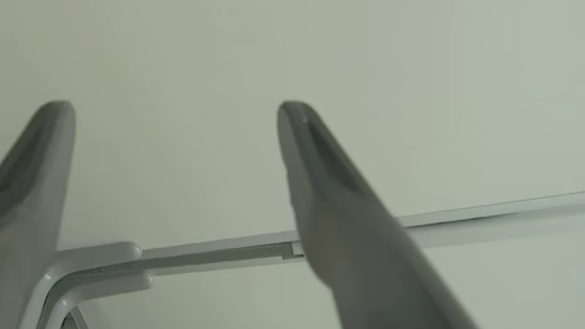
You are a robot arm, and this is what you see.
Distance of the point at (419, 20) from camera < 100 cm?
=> yes
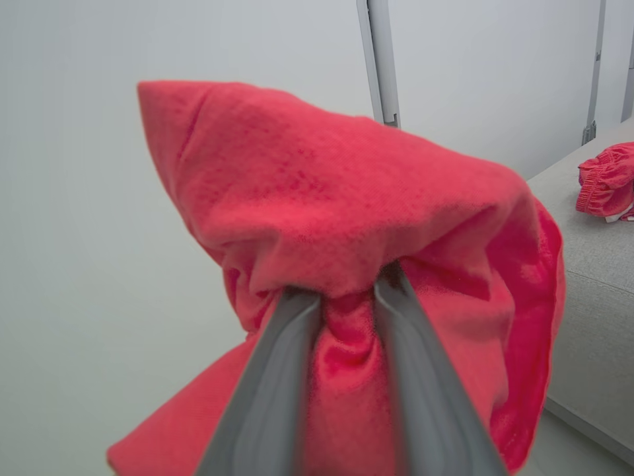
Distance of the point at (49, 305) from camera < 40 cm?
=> no
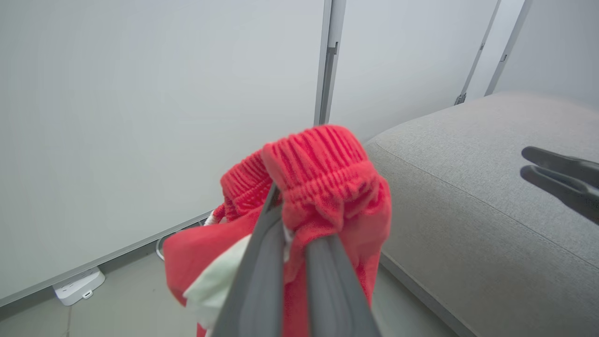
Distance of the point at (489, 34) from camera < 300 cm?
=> yes
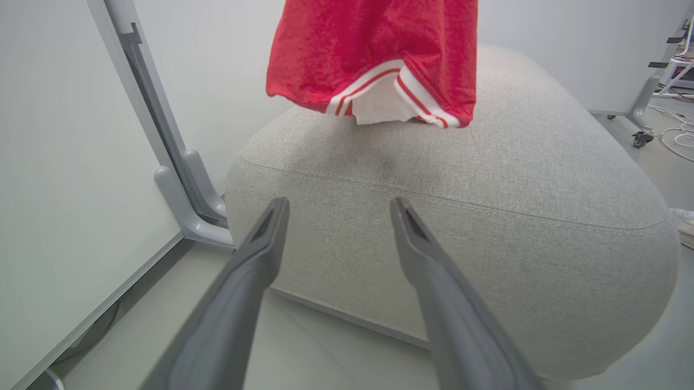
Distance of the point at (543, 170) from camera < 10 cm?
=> no
